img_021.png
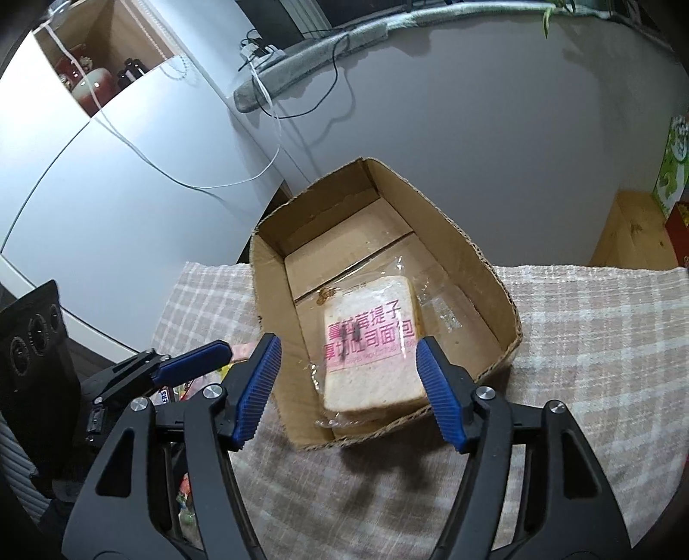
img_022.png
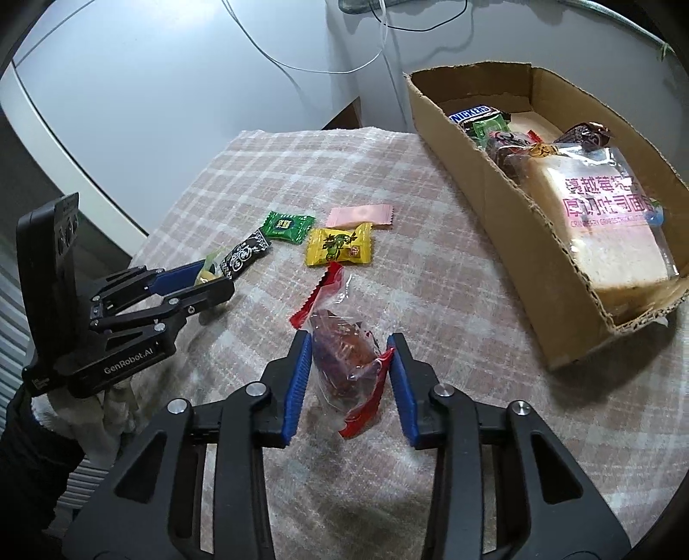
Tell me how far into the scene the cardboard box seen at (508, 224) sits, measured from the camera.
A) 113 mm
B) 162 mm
A
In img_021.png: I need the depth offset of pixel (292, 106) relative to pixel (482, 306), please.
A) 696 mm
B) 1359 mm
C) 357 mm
C
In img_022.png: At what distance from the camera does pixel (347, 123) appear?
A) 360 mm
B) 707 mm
B
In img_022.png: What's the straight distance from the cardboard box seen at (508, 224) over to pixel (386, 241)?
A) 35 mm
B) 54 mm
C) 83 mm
C
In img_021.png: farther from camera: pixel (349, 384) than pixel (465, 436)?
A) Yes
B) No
A
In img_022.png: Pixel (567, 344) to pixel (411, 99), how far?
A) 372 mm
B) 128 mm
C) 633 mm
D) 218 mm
D
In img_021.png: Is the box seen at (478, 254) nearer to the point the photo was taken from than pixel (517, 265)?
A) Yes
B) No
A
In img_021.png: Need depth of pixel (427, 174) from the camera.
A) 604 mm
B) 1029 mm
A
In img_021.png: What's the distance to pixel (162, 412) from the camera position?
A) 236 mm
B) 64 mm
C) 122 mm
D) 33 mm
B
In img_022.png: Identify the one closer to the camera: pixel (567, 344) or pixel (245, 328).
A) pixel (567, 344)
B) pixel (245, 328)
A
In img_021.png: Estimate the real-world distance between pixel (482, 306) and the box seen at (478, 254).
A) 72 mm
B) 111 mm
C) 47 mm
C
